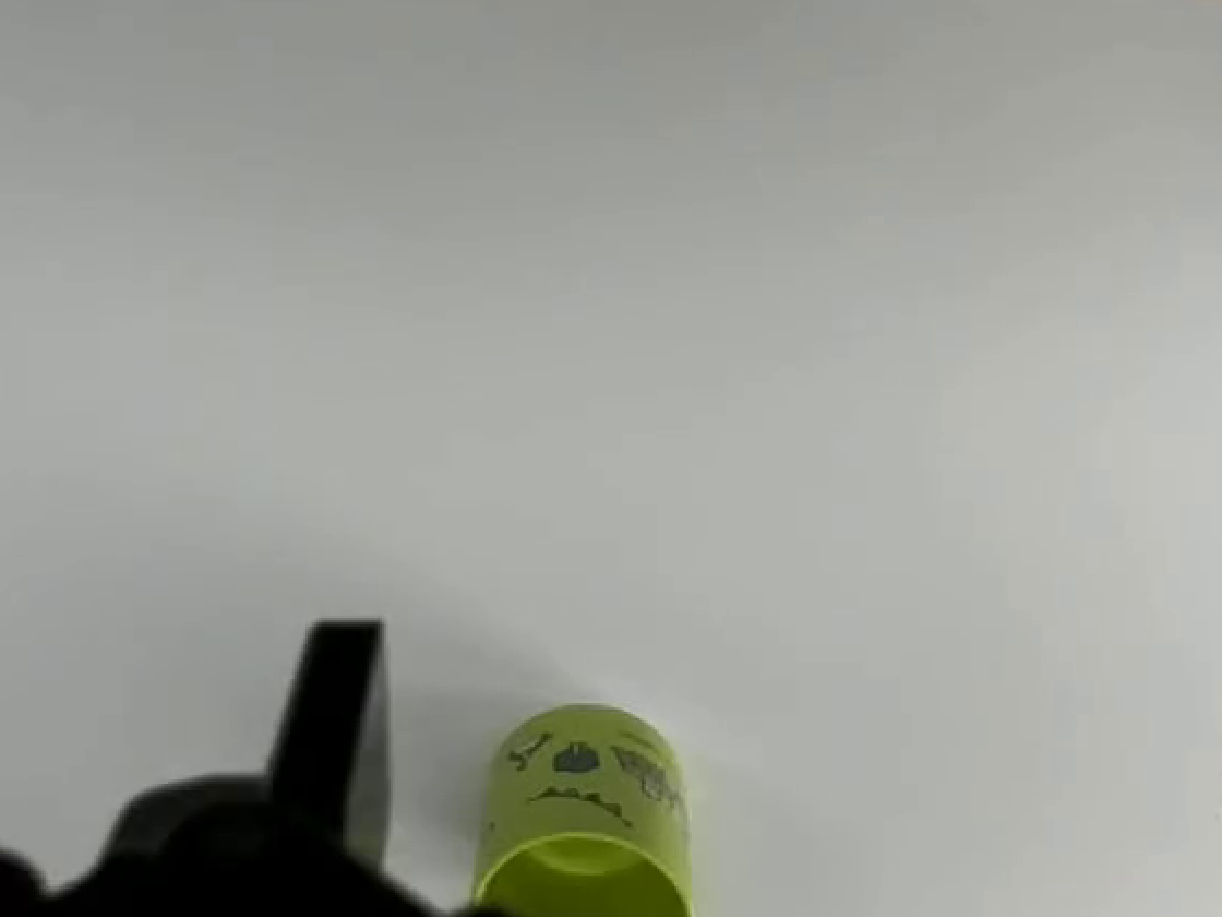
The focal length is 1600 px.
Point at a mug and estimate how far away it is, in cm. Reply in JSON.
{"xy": [590, 793], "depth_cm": 60.6}
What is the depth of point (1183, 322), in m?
0.596
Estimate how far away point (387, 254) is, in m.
0.604
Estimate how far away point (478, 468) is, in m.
0.634
